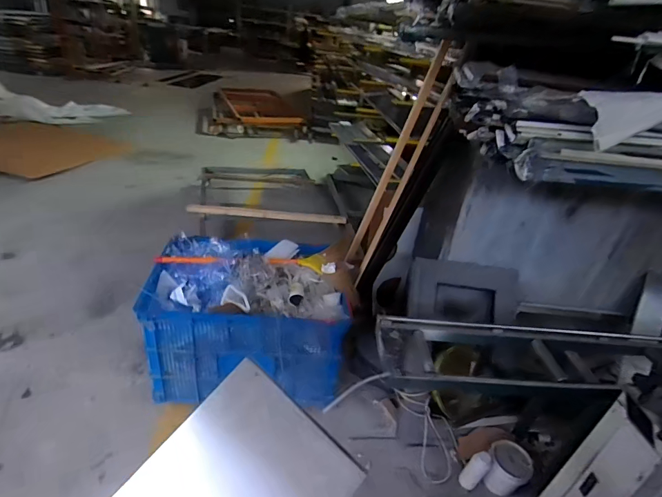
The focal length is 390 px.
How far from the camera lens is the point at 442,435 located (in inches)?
66.74

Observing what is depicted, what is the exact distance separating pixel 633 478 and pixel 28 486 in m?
1.976

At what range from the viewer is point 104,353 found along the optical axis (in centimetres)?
197.4

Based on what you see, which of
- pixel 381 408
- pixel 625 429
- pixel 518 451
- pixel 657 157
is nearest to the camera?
pixel 625 429

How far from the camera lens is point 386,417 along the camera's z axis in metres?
1.846

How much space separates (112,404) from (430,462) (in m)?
1.416

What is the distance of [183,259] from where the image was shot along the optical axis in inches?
68.59

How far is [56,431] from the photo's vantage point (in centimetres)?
161.3

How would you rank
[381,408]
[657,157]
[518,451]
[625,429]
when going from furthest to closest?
[381,408]
[518,451]
[657,157]
[625,429]

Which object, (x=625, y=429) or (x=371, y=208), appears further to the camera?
(x=371, y=208)

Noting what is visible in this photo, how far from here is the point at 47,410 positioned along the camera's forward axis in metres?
1.678

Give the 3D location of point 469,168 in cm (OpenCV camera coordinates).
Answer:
(59.2, -33.9, 167.5)

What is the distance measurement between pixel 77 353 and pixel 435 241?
188.0cm

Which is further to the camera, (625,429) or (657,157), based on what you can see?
(657,157)

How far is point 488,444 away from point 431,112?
1.424m

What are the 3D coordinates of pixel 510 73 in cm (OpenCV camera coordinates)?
(48.9, -47.6, 107.3)

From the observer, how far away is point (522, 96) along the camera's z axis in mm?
1063

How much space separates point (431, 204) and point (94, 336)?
1874mm

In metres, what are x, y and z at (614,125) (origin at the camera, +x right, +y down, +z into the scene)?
(0.634, -0.276, 0.880)

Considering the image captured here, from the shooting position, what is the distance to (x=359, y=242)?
82.00 inches

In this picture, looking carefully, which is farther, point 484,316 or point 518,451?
point 484,316

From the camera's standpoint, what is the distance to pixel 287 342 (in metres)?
1.589

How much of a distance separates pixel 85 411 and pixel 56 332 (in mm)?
775
